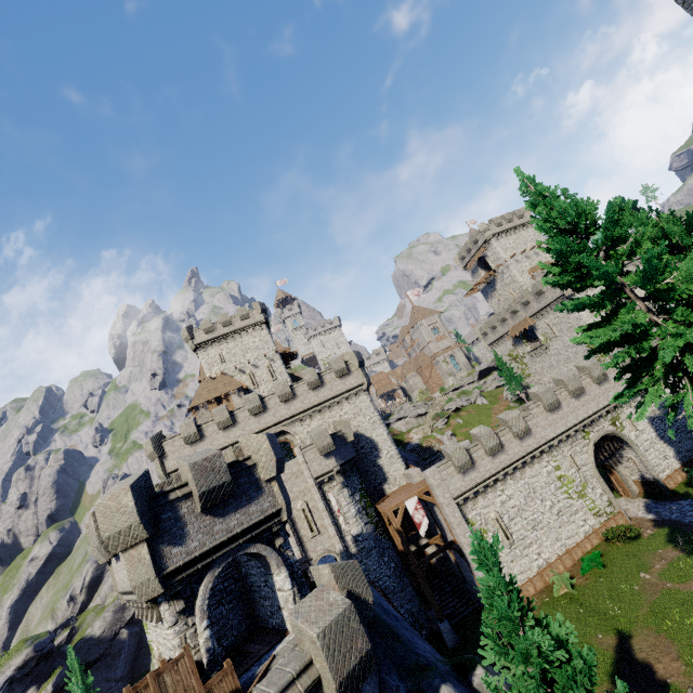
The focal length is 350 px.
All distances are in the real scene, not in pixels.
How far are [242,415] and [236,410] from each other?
0.67 meters

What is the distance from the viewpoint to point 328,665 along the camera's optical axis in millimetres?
8633

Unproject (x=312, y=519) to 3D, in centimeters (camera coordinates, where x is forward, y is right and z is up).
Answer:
(2692, -265, -1342)

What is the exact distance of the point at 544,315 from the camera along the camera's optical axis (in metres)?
49.8

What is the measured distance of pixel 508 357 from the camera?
60.2 meters

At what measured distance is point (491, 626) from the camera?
7.74 meters

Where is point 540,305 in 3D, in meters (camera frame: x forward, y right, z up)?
(49.34, 27.68, 5.78)

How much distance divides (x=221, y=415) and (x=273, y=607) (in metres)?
19.7

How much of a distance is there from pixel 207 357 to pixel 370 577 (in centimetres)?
3307

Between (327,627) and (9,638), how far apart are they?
98.5 meters

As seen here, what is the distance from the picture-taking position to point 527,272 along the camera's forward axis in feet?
194

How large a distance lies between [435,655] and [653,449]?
2890 cm

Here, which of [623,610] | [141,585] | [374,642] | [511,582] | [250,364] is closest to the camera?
[511,582]

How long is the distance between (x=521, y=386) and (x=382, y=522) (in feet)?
129

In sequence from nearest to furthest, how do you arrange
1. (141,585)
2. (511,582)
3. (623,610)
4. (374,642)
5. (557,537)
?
(511,582) → (141,585) → (374,642) → (623,610) → (557,537)

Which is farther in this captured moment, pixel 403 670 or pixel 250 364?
pixel 250 364

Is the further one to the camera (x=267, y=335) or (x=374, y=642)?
(x=267, y=335)

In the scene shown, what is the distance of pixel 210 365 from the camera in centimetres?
4631

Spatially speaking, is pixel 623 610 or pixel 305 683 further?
pixel 623 610

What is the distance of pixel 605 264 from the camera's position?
1137 centimetres

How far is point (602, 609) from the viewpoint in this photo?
830 inches

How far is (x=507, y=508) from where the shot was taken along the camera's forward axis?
27.4 m

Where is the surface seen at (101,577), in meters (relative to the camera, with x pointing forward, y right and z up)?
(66.75, -47.25, -44.53)
